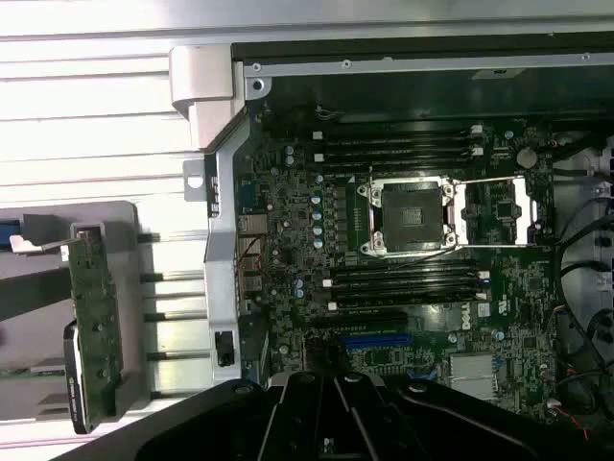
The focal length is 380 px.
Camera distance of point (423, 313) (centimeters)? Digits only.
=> 36.5
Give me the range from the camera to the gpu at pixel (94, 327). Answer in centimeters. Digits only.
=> 31.0
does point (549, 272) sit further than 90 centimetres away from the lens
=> no
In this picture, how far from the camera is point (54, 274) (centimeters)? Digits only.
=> 34.0
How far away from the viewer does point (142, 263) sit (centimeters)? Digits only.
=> 37.4
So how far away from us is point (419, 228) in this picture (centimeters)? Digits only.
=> 36.0
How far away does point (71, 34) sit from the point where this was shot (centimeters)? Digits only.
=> 36.4
